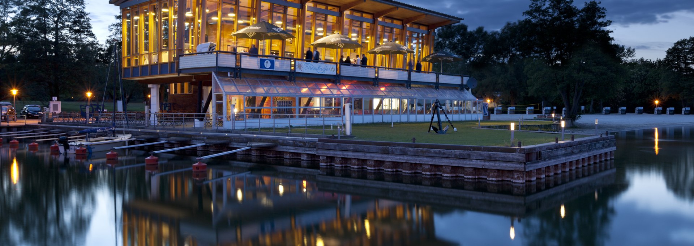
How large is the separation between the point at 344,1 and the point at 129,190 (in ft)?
76.5

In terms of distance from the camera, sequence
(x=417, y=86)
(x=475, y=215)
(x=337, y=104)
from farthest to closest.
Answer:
(x=417, y=86) > (x=337, y=104) > (x=475, y=215)

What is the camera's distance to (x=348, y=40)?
32688 mm

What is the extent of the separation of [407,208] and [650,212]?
251 inches

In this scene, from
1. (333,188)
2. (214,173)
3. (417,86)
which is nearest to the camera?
(333,188)

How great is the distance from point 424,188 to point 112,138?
1787cm

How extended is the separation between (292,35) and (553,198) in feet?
66.3

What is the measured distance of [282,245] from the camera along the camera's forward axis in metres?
9.78

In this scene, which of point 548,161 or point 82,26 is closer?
point 548,161

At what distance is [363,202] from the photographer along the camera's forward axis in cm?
1430

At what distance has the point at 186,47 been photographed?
3081 cm

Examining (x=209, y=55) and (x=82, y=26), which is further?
(x=82, y=26)

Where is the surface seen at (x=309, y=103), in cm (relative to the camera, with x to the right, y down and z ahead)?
(-227, -119, 3112)

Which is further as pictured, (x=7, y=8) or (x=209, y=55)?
(x=7, y=8)

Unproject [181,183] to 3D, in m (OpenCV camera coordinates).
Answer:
(-5.61, 2.05, 17.55)

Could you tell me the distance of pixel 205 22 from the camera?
30.2m

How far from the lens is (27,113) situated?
4862cm

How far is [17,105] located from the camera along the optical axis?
75625mm

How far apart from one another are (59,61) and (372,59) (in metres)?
32.4

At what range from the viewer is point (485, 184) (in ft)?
52.5

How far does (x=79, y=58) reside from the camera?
176 ft

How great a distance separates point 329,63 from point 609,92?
25415 mm

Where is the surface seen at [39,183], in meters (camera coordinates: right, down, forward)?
(-10.67, 2.09, 17.95)
